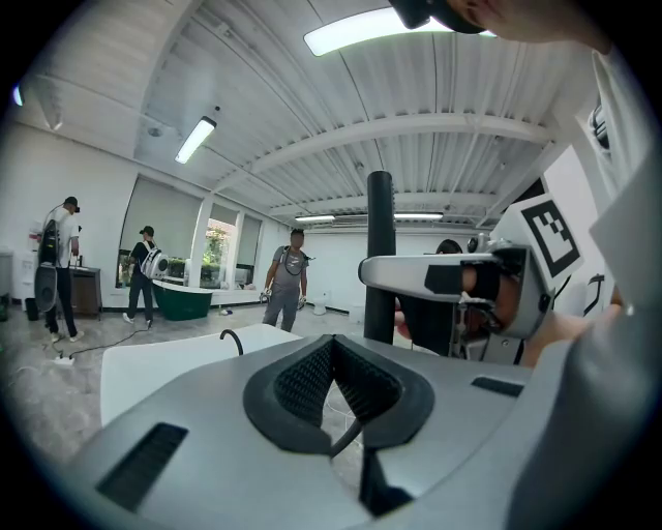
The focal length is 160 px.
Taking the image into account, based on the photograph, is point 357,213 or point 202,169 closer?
point 202,169

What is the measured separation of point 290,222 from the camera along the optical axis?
207.24 inches

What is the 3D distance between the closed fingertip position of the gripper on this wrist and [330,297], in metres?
4.898

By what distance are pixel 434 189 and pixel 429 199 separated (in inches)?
7.97

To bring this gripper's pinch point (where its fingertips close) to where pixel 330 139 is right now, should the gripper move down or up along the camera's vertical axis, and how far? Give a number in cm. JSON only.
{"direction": "up", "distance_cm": 148.7}

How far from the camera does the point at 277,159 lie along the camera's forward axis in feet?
6.414

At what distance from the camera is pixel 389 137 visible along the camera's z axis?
1568 millimetres

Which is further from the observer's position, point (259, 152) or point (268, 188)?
point (268, 188)

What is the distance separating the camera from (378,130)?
4.280ft

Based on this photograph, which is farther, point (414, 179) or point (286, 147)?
point (414, 179)

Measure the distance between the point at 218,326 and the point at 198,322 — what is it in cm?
45.5

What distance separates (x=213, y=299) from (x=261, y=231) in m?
2.406

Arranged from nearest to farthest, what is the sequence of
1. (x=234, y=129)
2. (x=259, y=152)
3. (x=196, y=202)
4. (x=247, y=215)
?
(x=234, y=129), (x=259, y=152), (x=196, y=202), (x=247, y=215)

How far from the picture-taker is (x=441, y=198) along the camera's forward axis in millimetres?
2487

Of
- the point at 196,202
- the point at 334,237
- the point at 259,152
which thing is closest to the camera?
the point at 259,152

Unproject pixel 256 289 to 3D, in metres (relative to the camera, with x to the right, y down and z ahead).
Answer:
(-2.345, 0.871, 4.510)

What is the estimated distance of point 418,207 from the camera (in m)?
3.258

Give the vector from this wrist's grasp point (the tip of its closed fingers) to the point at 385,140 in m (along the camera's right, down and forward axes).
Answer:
(0.670, -1.590, 1.520)

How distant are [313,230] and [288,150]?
3.332m

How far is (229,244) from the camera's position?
3776 mm

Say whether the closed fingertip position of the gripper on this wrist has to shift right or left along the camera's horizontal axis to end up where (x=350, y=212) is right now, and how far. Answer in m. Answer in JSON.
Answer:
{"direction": "right", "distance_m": 0.496}

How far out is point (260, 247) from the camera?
14.980ft

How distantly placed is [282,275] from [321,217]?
2.314 m

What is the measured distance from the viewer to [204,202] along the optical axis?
2.896 meters

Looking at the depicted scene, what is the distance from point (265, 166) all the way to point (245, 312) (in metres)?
3.375

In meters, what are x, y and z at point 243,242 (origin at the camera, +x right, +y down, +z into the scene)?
(-2.549, -0.535, 4.145)

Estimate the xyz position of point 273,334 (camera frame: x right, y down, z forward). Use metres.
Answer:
(-0.622, 0.789, 1.520)
